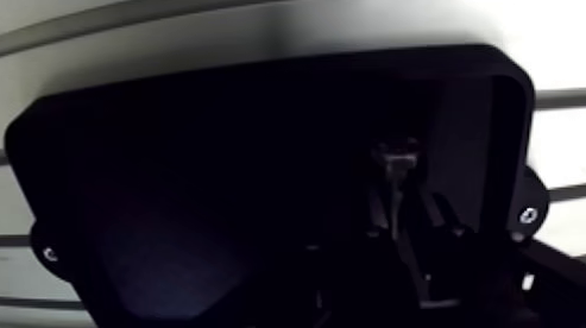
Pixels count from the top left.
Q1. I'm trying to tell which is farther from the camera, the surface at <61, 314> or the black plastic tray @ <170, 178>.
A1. surface at <61, 314>

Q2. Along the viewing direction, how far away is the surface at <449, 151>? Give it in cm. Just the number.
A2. 16.2

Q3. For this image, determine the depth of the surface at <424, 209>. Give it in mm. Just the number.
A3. 152

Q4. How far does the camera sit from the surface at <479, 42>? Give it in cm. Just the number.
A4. 15.0

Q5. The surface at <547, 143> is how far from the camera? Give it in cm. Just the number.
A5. 17.2

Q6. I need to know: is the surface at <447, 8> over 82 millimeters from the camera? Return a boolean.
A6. true

